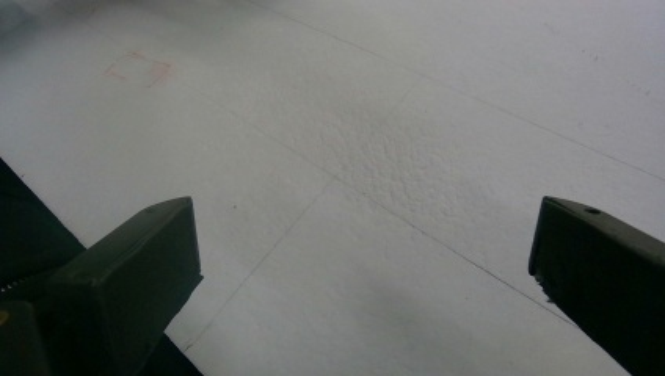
- the surface at <178, 165> → the surface at <270, 144> length: 5.6 centimeters.
- the surface at <66, 93> → the surface at <529, 309> length: 31.0 centimeters.
- the surface at <439, 204> → the surface at <264, 71> length: 14.6 centimeters.
- excess range of the surface at <264, 71> relative to the surface at <439, 204>: 5.7 centimeters.
